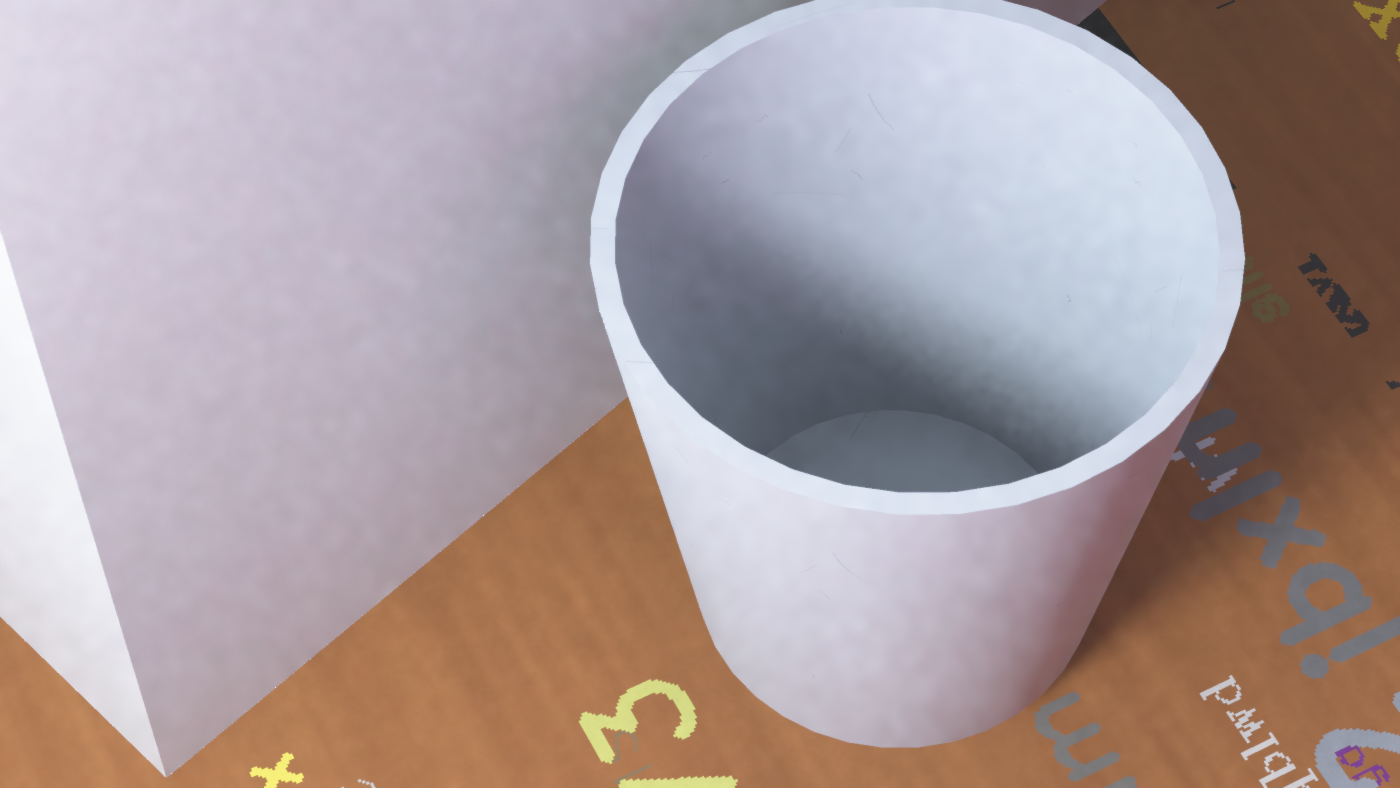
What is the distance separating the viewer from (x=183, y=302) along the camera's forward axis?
398mm

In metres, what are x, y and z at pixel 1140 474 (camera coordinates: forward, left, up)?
(0.411, -0.053, -0.010)

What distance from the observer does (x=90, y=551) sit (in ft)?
1.378

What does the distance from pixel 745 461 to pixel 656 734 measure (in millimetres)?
80

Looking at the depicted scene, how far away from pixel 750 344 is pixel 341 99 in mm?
93

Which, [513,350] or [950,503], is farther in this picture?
[513,350]

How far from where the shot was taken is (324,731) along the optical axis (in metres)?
0.470

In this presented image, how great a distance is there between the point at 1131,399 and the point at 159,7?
152mm

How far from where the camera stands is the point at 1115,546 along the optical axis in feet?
1.421

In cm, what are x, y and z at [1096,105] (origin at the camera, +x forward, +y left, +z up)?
(43.8, -5.1, 3.7)

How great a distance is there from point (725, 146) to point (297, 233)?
6.4cm

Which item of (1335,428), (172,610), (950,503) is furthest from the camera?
(1335,428)

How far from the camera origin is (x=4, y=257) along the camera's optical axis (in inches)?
14.51

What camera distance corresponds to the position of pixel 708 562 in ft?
1.441

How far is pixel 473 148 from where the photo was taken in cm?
42.5

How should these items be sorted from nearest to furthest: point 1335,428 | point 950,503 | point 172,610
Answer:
1. point 950,503
2. point 172,610
3. point 1335,428

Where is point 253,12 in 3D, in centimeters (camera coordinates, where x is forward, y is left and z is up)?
(37.3, 4.9, 4.1)

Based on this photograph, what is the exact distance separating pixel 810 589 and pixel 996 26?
0.076 meters

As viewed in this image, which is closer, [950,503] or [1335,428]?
[950,503]

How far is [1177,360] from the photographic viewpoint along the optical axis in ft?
1.409

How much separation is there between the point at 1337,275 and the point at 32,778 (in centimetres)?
20.3

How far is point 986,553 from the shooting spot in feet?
1.338

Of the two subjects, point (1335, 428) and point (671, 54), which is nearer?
point (671, 54)
